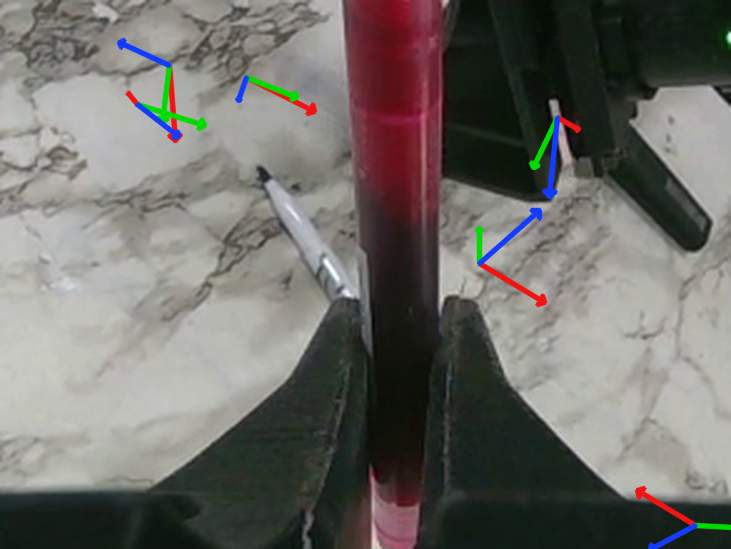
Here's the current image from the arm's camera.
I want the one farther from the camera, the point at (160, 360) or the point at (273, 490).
The point at (160, 360) sits farther back.
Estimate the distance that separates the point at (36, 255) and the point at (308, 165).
Approximately 106 millimeters.
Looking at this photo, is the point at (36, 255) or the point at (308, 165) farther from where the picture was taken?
The more distant is the point at (308, 165).
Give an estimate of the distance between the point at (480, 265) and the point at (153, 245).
About 138 millimeters.
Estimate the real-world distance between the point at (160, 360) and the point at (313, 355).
I'd say 212 millimeters.
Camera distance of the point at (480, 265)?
I'd estimate 404 millimeters.
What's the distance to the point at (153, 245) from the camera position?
The point at (153, 245) sits about 330 millimeters away.
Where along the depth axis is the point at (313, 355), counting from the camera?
119 millimeters.
